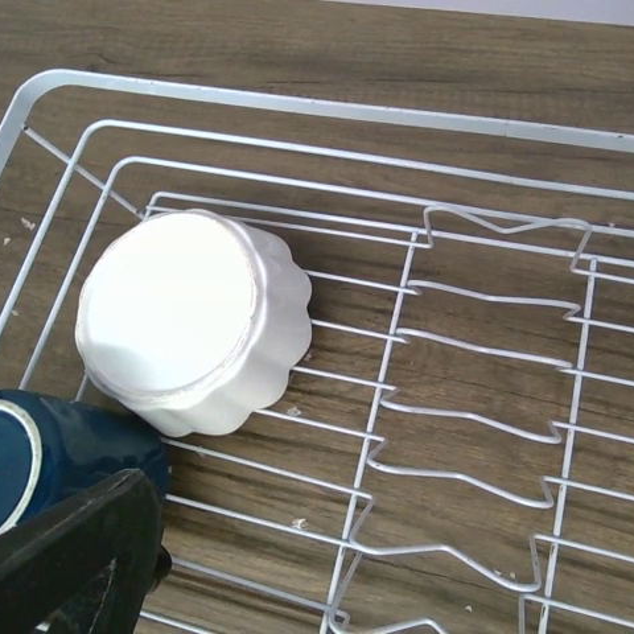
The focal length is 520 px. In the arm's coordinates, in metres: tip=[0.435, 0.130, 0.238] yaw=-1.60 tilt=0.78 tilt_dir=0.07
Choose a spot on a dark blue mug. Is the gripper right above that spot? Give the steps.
Dark blue mug: at (40, 448)
Where the gripper would land: (434, 498)
Error right in the image ~ -0.170 m
Error up in the image ~ 0.019 m
Image right, in the arm's axes = (cos(yaw), sin(yaw)) = (cos(-1.60), sin(-1.60)) = (-0.029, -1.000)
Image up, in the arm's axes = (-sin(yaw), cos(yaw)) = (1.000, -0.029)
Move = error right * image right + error up * image up = -0.170 * (-0.029, -1.000) + 0.019 * (1.000, -0.029) = (0.024, 0.169) m
Goal = tip + move = (0.435, 0.130) + (0.024, 0.169) = (0.459, 0.299) m
Distance to move = sqrt(0.024**2 + 0.169**2) = 0.171 m
Lined up (within 0.02 m)? 0.171 >= 0.02, so no
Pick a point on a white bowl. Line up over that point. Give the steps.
White bowl: at (196, 324)
Where the gripper would land: (434, 498)
Error right in the image ~ -0.126 m
Error up in the image ~ 0.088 m
Image right, in the arm's axes = (cos(yaw), sin(yaw)) = (cos(-1.60), sin(-1.60)) = (-0.029, -1.000)
Image up, in the arm's axes = (-sin(yaw), cos(yaw)) = (1.000, -0.029)
Move = error right * image right + error up * image up = -0.126 * (-0.029, -1.000) + 0.088 * (1.000, -0.029) = (0.092, 0.123) m
Goal = tip + move = (0.435, 0.130) + (0.092, 0.123) = (0.527, 0.253) m
Distance to move = sqrt(0.092**2 + 0.123**2) = 0.154 m
Lined up before the move (within 0.02 m)? 0.154 >= 0.02, so no
